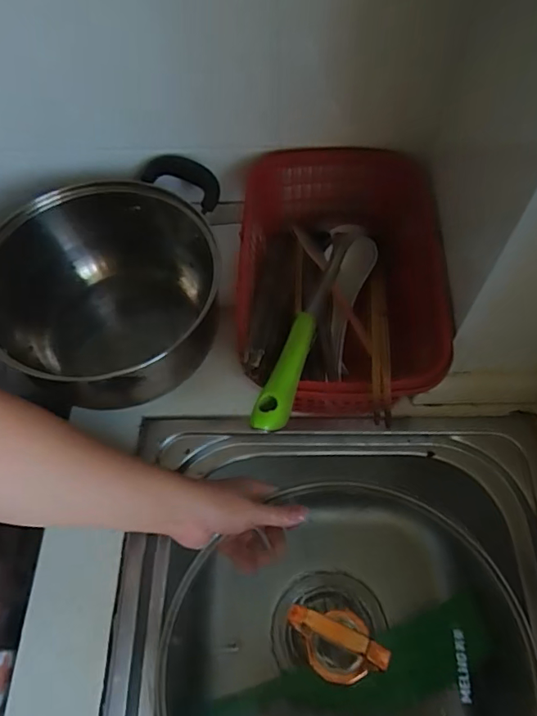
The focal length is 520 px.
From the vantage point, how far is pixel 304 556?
641 millimetres

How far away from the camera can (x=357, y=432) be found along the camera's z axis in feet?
1.718

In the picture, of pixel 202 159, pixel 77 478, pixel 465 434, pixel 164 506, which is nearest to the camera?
pixel 77 478

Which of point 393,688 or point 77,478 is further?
point 393,688

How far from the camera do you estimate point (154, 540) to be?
474 mm

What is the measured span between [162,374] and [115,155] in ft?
0.924

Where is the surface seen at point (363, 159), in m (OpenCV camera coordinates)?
(0.102, -0.214, 0.566)

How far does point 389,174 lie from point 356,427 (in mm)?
281

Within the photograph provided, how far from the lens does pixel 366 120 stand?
2.180 feet

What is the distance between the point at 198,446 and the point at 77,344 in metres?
0.217

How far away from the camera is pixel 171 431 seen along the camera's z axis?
20.80 inches

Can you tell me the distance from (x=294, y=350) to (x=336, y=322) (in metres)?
0.160

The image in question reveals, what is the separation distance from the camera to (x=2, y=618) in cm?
50.0

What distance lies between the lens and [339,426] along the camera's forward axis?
524mm

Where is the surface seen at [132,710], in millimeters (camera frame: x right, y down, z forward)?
(-112, 290, 414)

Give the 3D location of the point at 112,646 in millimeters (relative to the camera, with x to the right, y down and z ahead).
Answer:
(-135, 249, 437)

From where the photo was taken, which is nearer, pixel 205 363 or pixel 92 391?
pixel 92 391

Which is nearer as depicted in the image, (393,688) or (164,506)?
(164,506)

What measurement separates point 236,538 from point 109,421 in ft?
0.573

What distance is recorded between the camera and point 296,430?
52.5 cm

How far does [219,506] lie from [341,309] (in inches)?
9.68

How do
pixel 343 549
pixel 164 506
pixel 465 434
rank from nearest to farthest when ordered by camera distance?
1. pixel 164 506
2. pixel 465 434
3. pixel 343 549

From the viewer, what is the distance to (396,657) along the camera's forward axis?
573 mm
